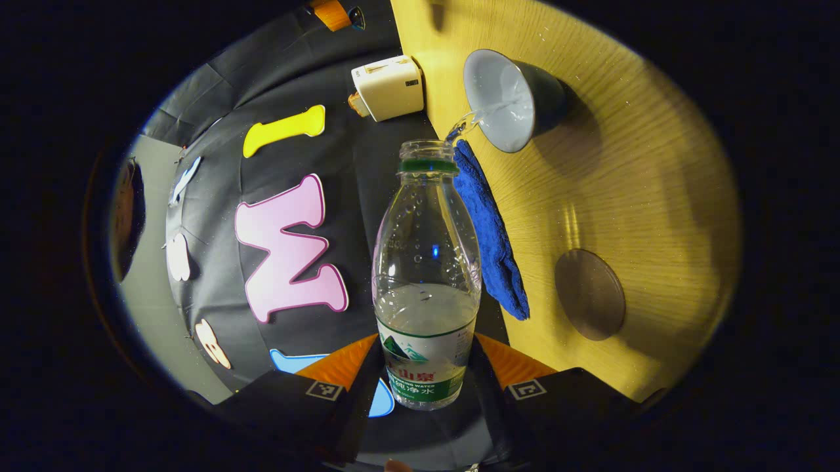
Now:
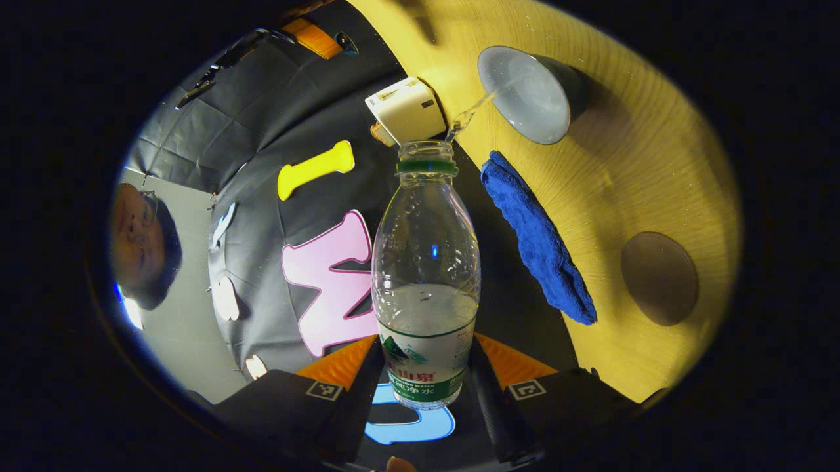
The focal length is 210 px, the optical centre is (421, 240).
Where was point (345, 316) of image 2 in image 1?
[291, 280]
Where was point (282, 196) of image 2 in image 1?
[246, 154]
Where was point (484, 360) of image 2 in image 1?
on the gripper
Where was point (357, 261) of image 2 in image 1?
[309, 225]
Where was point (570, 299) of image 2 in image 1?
[506, 293]
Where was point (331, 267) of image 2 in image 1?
[282, 229]
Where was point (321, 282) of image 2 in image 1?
[271, 243]
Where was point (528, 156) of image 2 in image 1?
[492, 152]
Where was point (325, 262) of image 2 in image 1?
[277, 223]
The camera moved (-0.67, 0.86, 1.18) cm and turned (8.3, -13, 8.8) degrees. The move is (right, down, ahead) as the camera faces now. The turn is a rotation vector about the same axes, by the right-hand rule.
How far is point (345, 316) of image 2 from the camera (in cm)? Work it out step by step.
Match in image 1: (291, 280)
Lens distortion: too large to triangulate
Depth ~ 42.1 cm
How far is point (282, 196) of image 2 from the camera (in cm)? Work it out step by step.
Match in image 1: (246, 154)
Lens distortion: too large to triangulate
Depth ~ 55.1 cm
